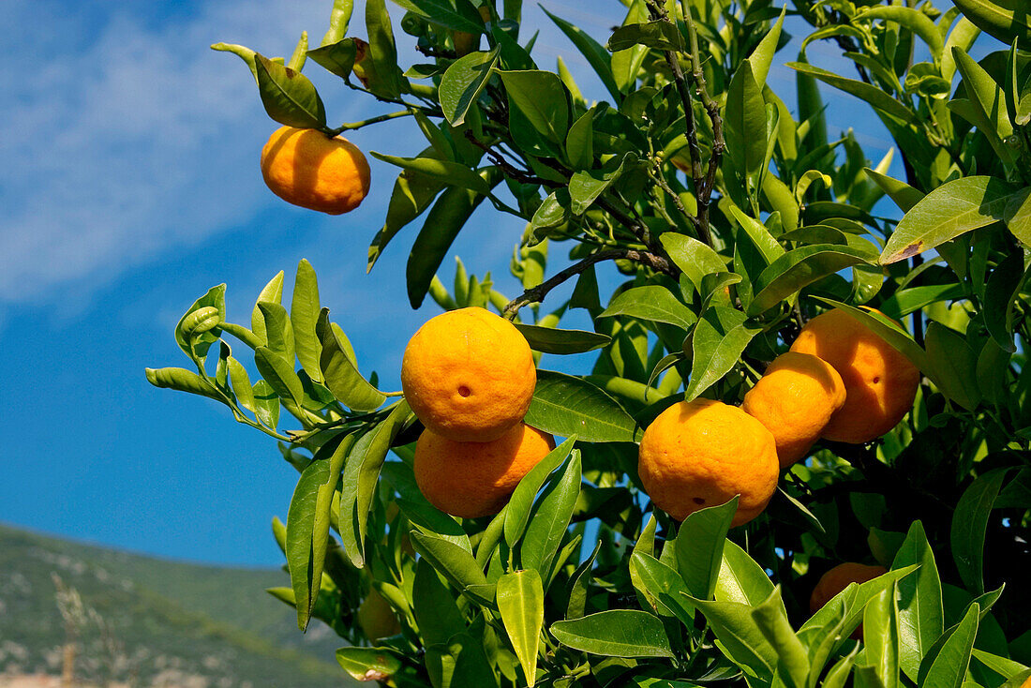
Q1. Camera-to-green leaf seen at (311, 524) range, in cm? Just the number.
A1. 67.1

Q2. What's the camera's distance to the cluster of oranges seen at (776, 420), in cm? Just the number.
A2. 64.2

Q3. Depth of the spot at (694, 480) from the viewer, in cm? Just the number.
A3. 63.1

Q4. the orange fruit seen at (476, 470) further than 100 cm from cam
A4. no

